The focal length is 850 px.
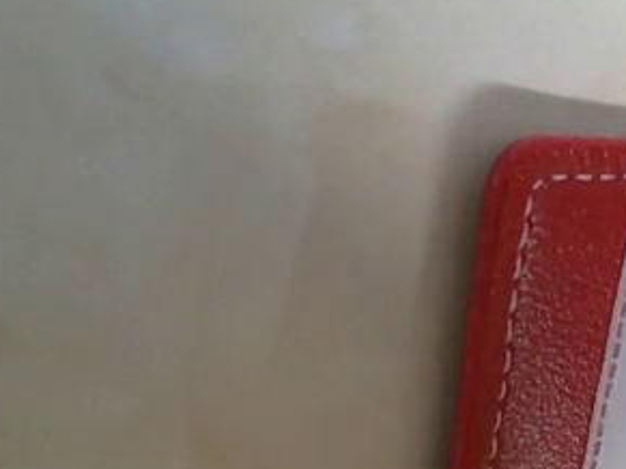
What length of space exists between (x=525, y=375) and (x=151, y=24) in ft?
0.145

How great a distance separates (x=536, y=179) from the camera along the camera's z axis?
0.074 meters

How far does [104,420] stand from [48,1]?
0.031 metres

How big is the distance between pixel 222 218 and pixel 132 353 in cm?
1.3

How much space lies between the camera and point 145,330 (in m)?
0.068

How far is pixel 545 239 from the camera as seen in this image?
7.5 centimetres

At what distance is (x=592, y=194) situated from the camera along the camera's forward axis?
75mm

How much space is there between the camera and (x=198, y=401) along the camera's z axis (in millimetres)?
71

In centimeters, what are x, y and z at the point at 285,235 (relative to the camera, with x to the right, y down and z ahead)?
(-0.2, 0.0, 7.0)

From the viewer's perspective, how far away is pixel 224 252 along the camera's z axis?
6.9cm

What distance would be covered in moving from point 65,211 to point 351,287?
0.024 meters

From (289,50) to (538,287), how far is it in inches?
1.19

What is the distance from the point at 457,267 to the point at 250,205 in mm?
20

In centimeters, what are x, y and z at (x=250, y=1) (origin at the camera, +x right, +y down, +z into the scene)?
(-0.4, -1.7, 6.5)

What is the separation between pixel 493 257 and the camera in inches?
2.93

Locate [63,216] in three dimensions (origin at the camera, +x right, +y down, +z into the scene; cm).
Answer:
(-1.8, -0.1, 6.4)

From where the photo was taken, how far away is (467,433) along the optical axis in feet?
0.256

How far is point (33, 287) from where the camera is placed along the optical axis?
65 millimetres
